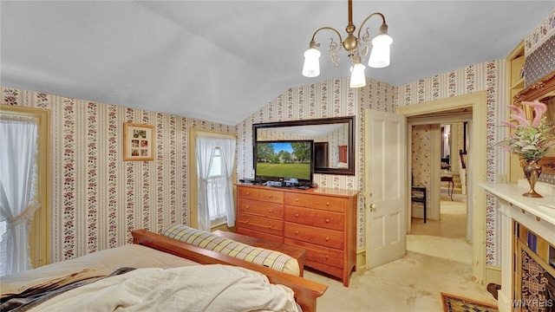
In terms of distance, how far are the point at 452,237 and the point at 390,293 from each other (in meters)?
2.26

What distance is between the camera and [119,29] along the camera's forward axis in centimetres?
168

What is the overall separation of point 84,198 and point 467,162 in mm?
5742

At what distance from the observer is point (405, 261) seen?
296cm

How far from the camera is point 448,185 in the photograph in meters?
7.66

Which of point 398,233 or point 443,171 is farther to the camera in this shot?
point 443,171

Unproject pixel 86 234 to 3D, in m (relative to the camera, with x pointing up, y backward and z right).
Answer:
(-0.77, -2.24, -1.87)

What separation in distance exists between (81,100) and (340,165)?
288cm

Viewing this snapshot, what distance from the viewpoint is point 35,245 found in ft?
6.42

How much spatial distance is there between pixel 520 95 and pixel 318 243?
2.32 m

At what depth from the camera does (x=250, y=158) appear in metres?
3.82

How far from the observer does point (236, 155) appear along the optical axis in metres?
3.96

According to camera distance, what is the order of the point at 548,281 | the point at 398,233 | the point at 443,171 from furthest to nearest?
1. the point at 443,171
2. the point at 398,233
3. the point at 548,281

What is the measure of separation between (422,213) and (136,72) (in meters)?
5.45

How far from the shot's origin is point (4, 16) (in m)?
1.39

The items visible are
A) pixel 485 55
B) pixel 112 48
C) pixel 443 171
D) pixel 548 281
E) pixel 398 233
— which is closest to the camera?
pixel 548 281

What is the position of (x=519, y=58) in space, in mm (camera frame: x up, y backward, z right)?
(946, -2219, 2341)

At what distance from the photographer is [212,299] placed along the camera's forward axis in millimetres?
889

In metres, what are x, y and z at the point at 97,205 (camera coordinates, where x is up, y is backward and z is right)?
(-0.51, -2.33, -1.83)

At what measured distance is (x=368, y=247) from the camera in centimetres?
278

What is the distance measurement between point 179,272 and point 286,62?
86.9 inches

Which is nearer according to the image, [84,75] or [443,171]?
[84,75]
